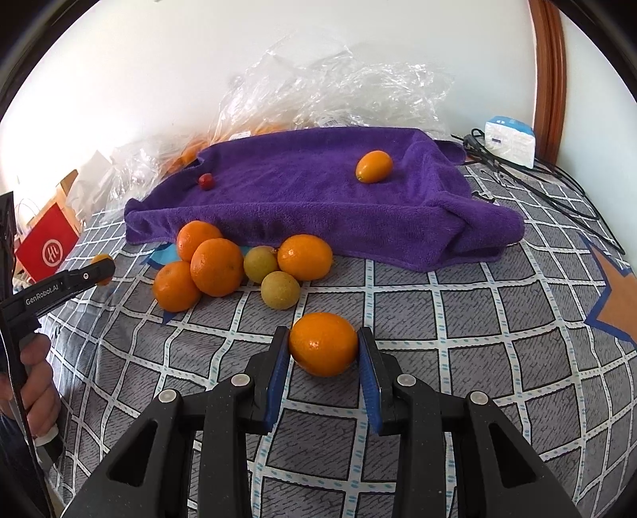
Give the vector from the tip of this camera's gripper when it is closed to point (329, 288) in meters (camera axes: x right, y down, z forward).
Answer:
(0.003, -0.025, 0.032)

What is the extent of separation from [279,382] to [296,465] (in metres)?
0.047

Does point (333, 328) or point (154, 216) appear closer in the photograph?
point (333, 328)

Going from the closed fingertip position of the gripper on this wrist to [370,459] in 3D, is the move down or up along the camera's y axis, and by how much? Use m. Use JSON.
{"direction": "down", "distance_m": 0.047}

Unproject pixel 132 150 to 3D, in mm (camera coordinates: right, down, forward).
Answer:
(-412, -260, 362)

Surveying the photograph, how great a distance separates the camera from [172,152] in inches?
13.92

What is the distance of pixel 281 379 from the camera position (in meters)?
0.085

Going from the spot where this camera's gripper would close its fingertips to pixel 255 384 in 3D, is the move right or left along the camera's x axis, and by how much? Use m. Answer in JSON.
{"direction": "left", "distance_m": 0.024}

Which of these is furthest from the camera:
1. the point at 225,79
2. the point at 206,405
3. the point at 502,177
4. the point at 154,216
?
the point at 225,79

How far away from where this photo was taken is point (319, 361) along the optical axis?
99 millimetres

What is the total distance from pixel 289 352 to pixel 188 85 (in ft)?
2.014

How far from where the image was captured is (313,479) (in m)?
0.079

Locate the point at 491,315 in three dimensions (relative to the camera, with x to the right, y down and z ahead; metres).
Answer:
(0.103, 0.027, 0.123)

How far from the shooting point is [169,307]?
0.496 feet

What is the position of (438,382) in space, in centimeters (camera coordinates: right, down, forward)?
(5.9, 5.7, 10.6)

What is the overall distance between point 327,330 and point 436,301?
3.02 inches

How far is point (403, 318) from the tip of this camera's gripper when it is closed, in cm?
4.7

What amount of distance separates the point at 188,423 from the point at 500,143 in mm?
457

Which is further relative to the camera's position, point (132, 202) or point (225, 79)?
point (225, 79)

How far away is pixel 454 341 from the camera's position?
12.0 cm

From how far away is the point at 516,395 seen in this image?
85 millimetres

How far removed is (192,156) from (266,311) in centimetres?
43.3

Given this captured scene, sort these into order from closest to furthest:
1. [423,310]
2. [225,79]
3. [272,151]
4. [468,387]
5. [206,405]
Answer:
[206,405]
[468,387]
[423,310]
[272,151]
[225,79]

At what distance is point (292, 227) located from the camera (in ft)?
0.573

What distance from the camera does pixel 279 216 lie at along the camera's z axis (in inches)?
6.78

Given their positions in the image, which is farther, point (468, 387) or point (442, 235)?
point (442, 235)

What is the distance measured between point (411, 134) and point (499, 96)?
313mm
